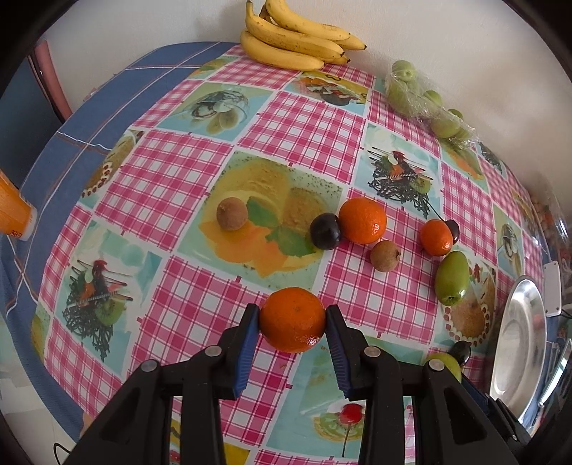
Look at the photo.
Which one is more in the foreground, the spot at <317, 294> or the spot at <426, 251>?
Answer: The spot at <317, 294>
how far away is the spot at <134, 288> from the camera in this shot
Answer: 14.6 cm
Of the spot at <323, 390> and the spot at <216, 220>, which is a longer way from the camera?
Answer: The spot at <216, 220>
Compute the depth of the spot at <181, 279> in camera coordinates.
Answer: 15.5 cm
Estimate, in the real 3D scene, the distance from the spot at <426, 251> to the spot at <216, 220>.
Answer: 20.0 cm
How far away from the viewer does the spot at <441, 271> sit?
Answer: 16.3 cm
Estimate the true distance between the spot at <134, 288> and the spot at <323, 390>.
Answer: 17.0 cm
